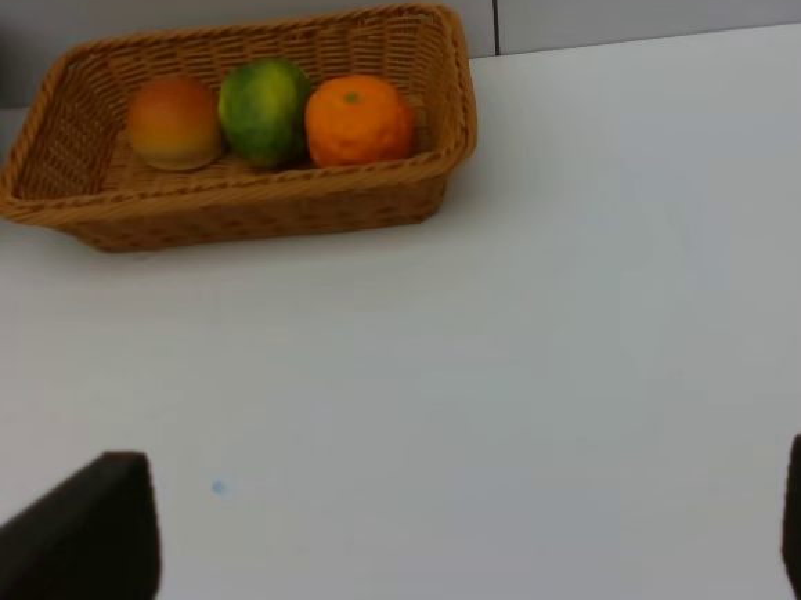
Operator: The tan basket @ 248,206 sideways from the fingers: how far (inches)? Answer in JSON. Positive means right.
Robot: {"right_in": -4.7}
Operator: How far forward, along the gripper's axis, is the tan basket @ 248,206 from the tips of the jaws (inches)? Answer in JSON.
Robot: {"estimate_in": 15.0}
